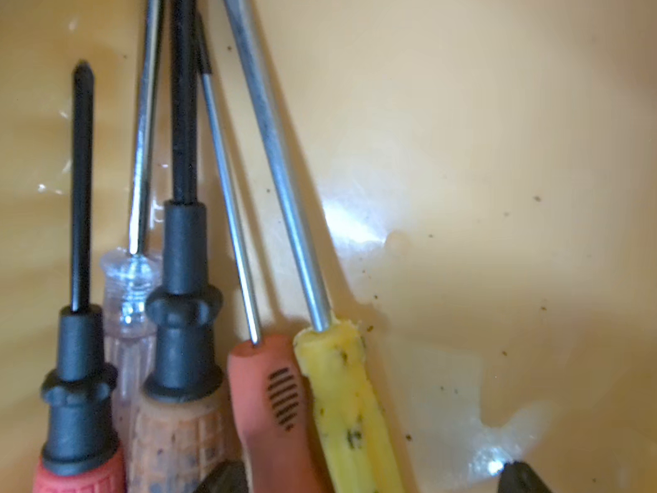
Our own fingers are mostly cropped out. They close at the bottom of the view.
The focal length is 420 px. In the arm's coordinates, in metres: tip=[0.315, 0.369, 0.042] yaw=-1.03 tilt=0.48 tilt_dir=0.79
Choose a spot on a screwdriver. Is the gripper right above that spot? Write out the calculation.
Screwdriver: pixel (329, 346)
Going straight down, the gripper lands at: (362, 480)
Error right in the picture ~ -0.008 m
Error up in the picture ~ 0.028 m
Picture right, in the arm's axes = (cos(yaw), sin(yaw)) = (cos(-1.03), sin(-1.03)) = (0.515, -0.857)
Picture up, in the arm's axes = (-sin(yaw), cos(yaw)) = (0.857, 0.515)
Move = error right * picture right + error up * picture up = -0.008 * (0.515, -0.857) + 0.028 * (0.857, 0.515) = (0.020, 0.021) m
Goal = tip + move = (0.315, 0.369) + (0.020, 0.021) = (0.335, 0.390) m
Distance to move = sqrt(0.020**2 + 0.021**2) = 0.029 m
Lined up (within 0.02 m)? 0.029 >= 0.02, so no
